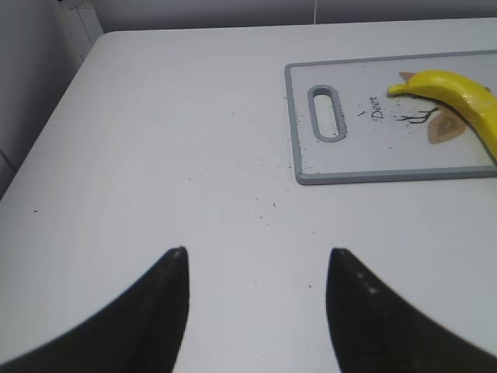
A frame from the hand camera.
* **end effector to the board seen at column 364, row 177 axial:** 29.6 cm
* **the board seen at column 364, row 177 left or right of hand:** right
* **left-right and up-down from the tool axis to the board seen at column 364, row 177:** 12.2 cm right, 7.9 cm down
